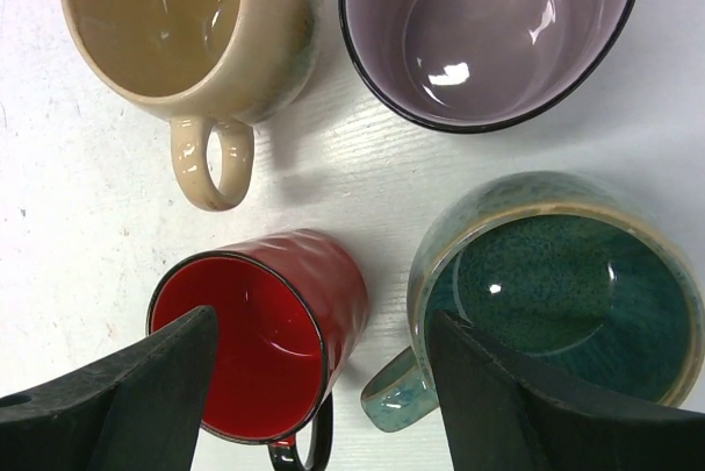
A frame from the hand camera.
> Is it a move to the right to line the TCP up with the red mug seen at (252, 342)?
no
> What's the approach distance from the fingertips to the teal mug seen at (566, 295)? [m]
approx. 0.046 m
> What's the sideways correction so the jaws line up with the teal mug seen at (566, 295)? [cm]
right by 11.7 cm
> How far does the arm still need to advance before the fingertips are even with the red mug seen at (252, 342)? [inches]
approx. 2.2 in
